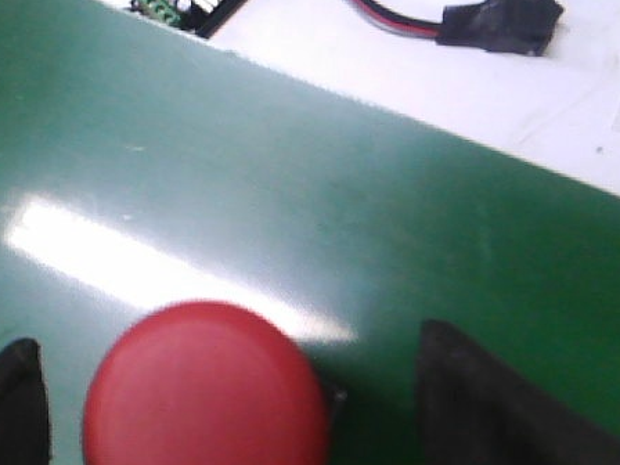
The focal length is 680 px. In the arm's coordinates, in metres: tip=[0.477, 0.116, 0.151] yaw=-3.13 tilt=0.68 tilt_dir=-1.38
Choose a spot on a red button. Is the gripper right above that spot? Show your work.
Red button: at (205, 413)
Going straight down, the gripper lands at: (238, 384)
Offset right in the image ≈ -0.002 m
Offset up in the image ≈ -0.005 m
Image right, in the arm's axes = (cos(yaw), sin(yaw)) = (cos(-3.13), sin(-3.13)) = (-1.000, -0.012)
Image up, in the arm's axes = (-sin(yaw), cos(yaw)) = (0.012, -1.000)
Move = offset right · image right + offset up · image up = -0.002 · (-1.000, -0.012) + (-0.005) · (0.012, -1.000) = (0.002, 0.005) m
Goal = tip + move = (0.477, 0.116) + (0.002, 0.005) = (0.479, 0.121) m
Distance to move = √(0.002² + 0.005²) = 0.005 m
Lined up (within 0.02 m)? 0.005 < 0.02, so yes
